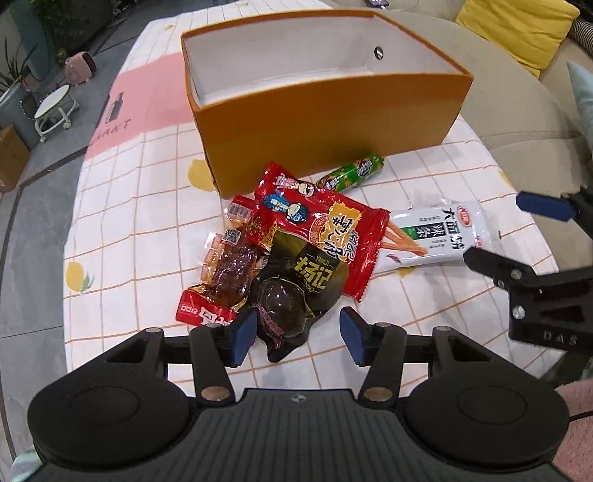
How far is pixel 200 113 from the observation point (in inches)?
6.81

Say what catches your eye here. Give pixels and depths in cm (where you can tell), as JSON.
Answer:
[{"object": "green sausage stick", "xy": [352, 172], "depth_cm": 26.3}, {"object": "red packet", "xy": [322, 225], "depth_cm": 22.8}, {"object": "empty orange box", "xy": [325, 115], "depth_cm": 21.7}, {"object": "white packet", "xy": [438, 234], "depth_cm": 22.7}, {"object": "dark packet", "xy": [297, 293], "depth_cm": 19.2}, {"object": "yellow cushion", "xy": [519, 29]}]

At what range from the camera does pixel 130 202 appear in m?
0.269

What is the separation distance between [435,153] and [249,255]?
26.6 centimetres

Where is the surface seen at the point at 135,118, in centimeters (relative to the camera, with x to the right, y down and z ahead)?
(-25.1, -19.9, 34.0)

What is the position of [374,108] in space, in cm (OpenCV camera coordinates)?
(7.1, -12.9, 22.7)

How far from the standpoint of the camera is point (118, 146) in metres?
0.315

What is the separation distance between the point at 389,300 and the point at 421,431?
0.635 ft

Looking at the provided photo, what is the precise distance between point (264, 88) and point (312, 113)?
20.4cm

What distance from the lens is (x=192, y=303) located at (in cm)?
20.3

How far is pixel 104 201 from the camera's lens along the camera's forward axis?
272mm

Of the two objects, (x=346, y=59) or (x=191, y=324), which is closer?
(x=191, y=324)

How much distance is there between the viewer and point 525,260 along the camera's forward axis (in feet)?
0.813

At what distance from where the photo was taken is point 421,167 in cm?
30.0

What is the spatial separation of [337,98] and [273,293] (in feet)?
0.538

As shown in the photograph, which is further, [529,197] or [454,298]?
[454,298]

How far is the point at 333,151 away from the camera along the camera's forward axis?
26.5 cm

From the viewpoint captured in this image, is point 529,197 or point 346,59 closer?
point 529,197
